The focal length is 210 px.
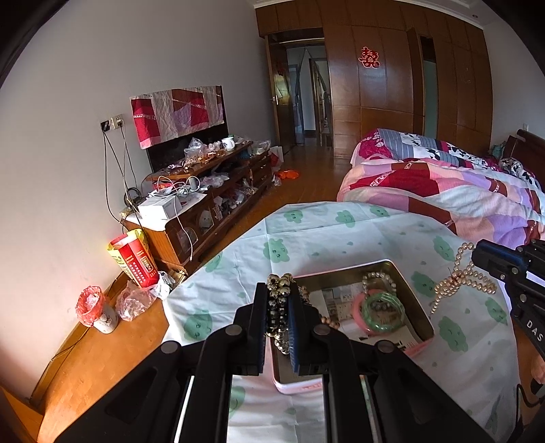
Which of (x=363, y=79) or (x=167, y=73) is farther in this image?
(x=363, y=79)

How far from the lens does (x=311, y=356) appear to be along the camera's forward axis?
6.5 centimetres

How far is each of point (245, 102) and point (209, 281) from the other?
2434 mm

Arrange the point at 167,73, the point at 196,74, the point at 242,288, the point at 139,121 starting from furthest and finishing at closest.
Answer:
1. the point at 196,74
2. the point at 167,73
3. the point at 139,121
4. the point at 242,288

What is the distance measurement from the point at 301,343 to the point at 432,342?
26.9 centimetres

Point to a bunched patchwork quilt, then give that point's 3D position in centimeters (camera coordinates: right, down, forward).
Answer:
(443,191), at (64.6, -16.5, 59.8)

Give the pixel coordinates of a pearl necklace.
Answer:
[460, 279]

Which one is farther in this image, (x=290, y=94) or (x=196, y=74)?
(x=290, y=94)

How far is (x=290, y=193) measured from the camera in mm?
2047

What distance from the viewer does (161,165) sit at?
1.218m

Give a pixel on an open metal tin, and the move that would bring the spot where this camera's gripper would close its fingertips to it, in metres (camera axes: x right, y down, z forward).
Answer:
(358, 268), offset (0.123, 0.015, 0.159)

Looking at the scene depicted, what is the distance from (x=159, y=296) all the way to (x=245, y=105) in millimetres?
2197

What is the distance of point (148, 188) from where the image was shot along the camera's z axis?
4.087ft

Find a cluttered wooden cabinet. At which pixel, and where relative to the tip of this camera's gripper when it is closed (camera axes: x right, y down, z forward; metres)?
(206,194), offset (-0.392, -0.263, 1.017)

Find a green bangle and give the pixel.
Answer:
(383, 312)

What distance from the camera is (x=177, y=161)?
1.307 meters

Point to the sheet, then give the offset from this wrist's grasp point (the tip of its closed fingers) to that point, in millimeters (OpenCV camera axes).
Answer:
(307, 232), offset (68, -40, 305)

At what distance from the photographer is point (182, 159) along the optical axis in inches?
52.59

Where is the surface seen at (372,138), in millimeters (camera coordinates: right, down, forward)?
(773, -757, 1400)

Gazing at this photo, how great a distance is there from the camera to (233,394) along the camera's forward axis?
183 mm

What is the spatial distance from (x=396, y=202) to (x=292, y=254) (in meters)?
0.417

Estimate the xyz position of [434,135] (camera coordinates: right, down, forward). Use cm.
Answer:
(224.5, -140.0, 206.3)

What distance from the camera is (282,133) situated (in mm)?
3095
